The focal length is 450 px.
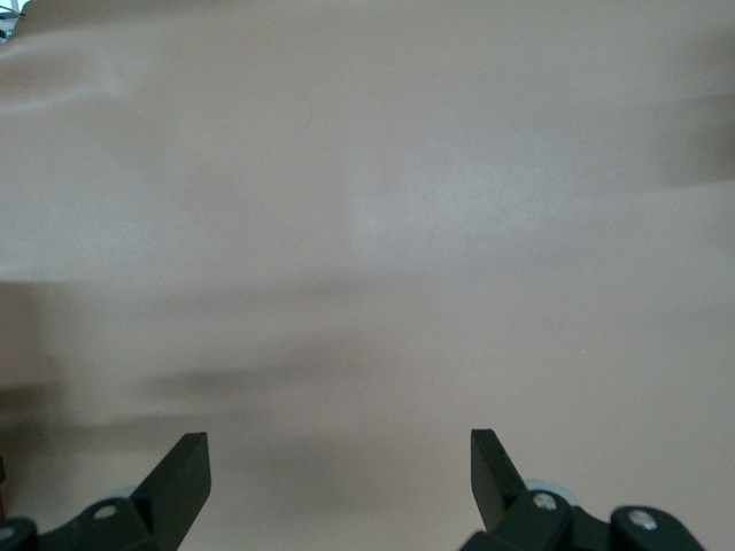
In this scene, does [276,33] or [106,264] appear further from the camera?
[106,264]

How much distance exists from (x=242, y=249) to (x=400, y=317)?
221 mm

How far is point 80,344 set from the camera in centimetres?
59.9

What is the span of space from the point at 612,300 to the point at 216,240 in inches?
20.06

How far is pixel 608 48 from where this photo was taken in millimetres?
529

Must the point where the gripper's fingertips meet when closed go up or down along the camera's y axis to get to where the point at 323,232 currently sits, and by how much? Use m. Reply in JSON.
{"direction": "up", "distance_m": 0.117}

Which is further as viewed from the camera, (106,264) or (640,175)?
(106,264)

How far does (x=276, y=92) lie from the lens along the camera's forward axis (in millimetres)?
557

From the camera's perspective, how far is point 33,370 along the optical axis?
1.988 ft

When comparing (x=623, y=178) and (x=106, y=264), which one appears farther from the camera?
(x=106, y=264)

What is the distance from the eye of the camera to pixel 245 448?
1.959 feet

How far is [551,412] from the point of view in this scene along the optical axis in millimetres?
569

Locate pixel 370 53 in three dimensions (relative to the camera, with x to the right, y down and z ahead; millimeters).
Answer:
(0, -277, 547)

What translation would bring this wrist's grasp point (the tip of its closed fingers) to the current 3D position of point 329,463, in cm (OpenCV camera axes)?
(-4.4, 18.9, 42.8)

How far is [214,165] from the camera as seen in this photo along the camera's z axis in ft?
1.866

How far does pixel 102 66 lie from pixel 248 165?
23.0cm

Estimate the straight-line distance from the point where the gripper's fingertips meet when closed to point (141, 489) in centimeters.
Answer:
6.9

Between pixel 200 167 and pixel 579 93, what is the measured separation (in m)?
0.481

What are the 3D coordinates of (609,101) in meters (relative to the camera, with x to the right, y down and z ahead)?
(0.290, -0.213, 0.534)

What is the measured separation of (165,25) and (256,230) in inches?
11.12

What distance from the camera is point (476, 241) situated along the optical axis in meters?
0.557

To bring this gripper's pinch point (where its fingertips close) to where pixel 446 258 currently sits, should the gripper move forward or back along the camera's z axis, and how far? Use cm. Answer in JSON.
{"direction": "forward", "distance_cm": 39.7}

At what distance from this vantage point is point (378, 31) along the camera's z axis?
544 mm

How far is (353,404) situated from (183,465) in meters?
0.469

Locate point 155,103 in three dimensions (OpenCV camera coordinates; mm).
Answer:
(-276, -223, 567)
